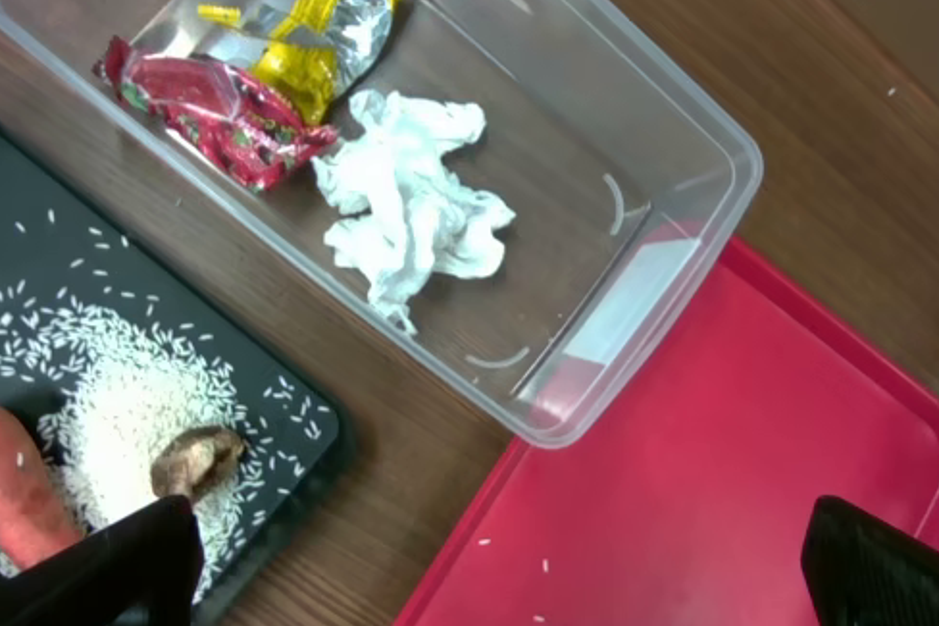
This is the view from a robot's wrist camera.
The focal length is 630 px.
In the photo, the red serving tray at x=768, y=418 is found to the right of the gripper.
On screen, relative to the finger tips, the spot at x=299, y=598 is lower.
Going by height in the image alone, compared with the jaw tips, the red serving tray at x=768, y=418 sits higher.
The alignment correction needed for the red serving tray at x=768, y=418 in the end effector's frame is 17.2 cm right and 17.4 cm down.
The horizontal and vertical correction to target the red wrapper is 14.8 cm left and 1.9 cm up.
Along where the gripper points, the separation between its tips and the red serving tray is 26.6 cm.
